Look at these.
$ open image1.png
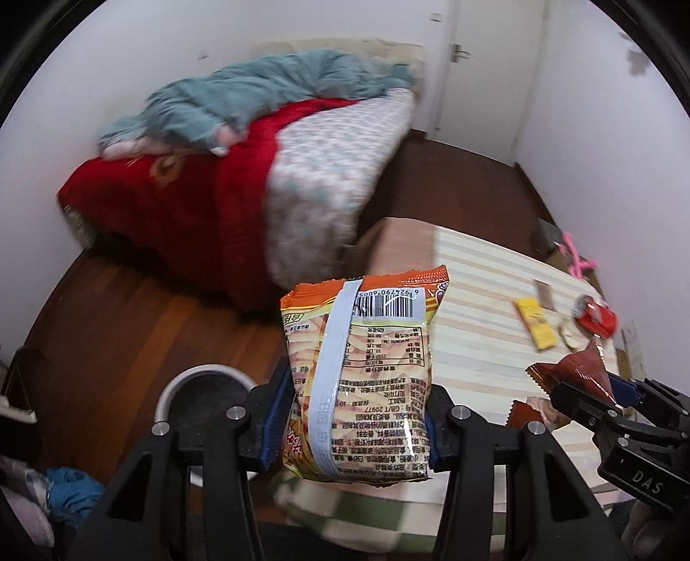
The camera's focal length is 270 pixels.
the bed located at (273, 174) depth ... 53.5 centimeters
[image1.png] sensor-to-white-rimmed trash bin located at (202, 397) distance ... 51.8 centimeters
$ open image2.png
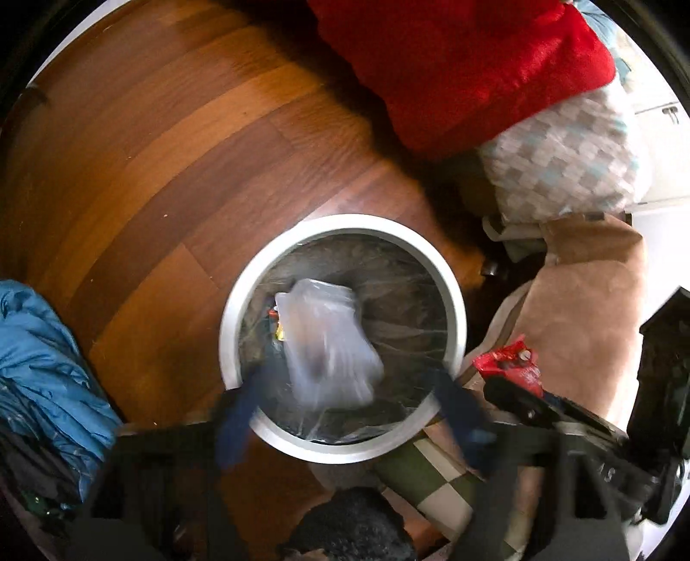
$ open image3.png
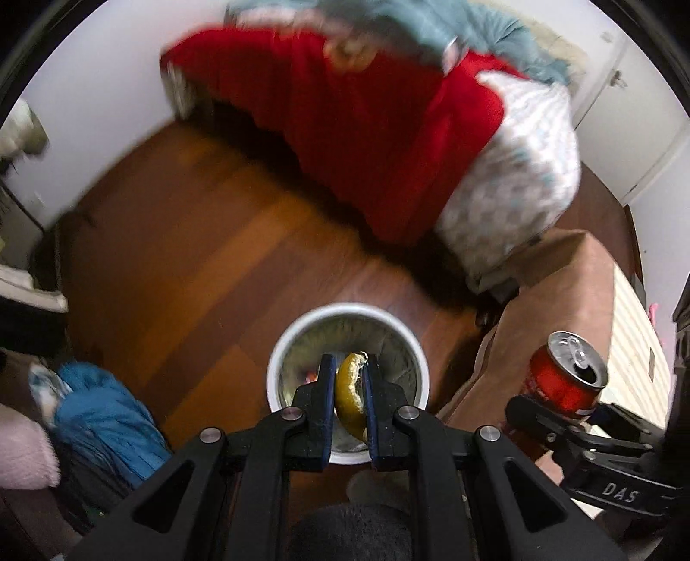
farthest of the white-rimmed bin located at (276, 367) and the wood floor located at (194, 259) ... The wood floor
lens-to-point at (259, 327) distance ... 64.4 centimeters
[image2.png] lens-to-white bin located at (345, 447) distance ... 24.2 centimeters
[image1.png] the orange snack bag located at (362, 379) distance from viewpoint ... 8.3 centimeters
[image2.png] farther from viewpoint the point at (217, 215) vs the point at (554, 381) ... The point at (217, 215)
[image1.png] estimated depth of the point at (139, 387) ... 64.0 centimeters
